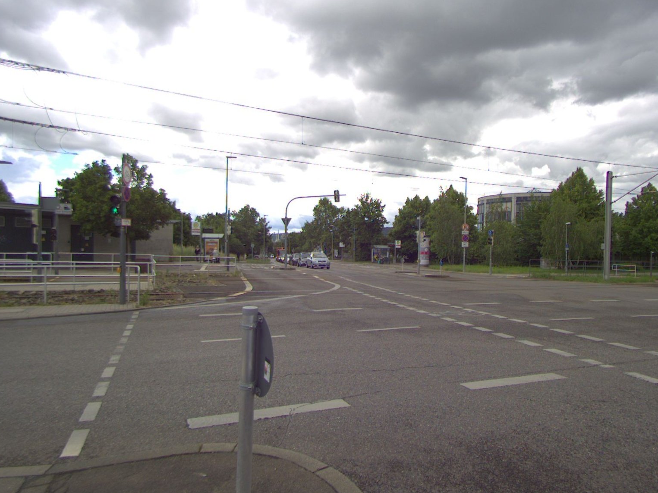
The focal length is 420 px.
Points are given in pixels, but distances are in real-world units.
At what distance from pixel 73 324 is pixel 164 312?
2182 millimetres

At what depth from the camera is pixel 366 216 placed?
6950cm

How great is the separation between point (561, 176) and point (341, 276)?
46451 mm

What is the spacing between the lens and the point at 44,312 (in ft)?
31.3

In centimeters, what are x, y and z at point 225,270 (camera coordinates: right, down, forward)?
(-638, 142, 2601)

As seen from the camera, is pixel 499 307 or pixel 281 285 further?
pixel 281 285

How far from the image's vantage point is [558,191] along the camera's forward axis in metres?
57.1

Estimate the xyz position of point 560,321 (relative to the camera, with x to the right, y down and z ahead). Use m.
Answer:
(5.29, 1.65, 9.69)

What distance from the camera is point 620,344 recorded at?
732cm

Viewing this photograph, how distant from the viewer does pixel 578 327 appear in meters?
8.94

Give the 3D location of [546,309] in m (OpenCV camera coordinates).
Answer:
(6.05, 1.70, 11.82)

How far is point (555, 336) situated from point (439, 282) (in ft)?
45.7

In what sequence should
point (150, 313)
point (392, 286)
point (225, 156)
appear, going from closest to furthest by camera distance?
point (150, 313) → point (392, 286) → point (225, 156)

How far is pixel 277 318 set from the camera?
9.54 metres

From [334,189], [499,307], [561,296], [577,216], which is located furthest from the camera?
[577,216]

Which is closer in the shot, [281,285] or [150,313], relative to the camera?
[150,313]

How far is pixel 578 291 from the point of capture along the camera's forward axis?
18692 mm

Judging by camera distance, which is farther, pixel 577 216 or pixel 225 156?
pixel 577 216

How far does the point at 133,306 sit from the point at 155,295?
2.93m

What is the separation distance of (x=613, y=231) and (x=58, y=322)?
210 ft

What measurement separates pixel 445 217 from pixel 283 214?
86.6 feet

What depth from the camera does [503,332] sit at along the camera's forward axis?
8184 millimetres

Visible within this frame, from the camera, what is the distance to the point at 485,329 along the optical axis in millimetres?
8387
